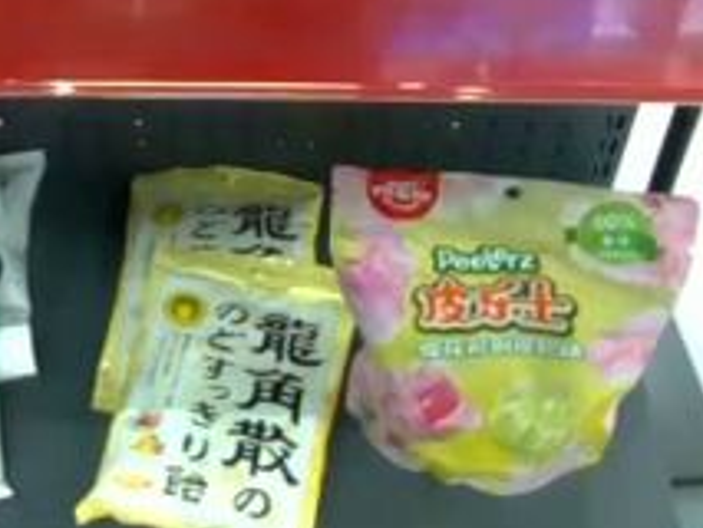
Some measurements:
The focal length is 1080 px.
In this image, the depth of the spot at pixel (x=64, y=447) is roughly 66 cm.
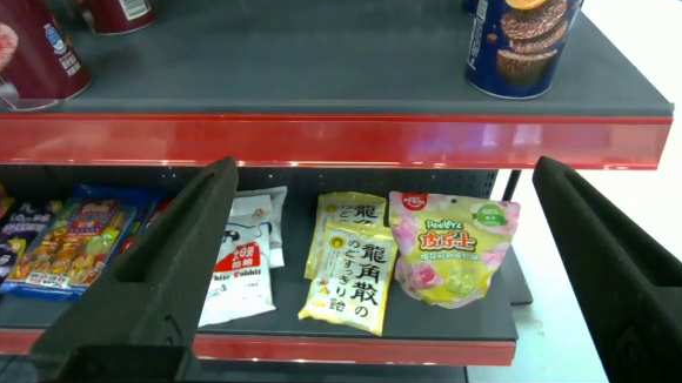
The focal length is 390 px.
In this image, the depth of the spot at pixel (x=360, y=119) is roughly 28 cm.
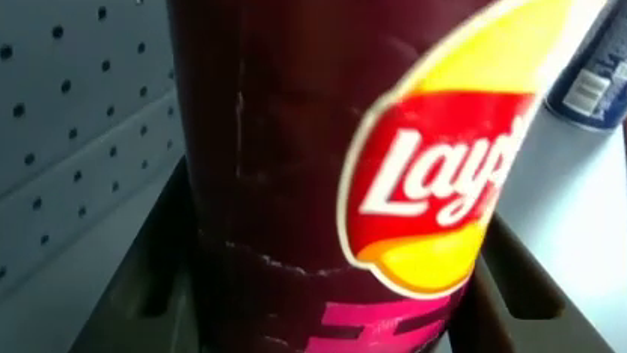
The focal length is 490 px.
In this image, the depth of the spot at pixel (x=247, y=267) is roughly 8 cm.
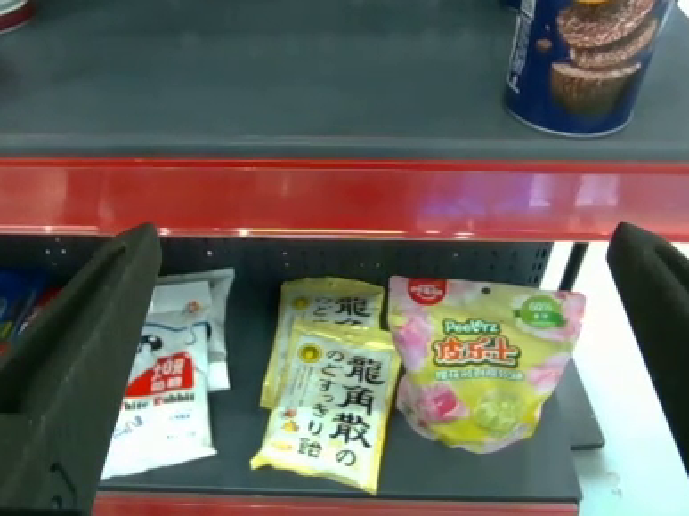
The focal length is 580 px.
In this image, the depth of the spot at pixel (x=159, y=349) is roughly 67 cm.
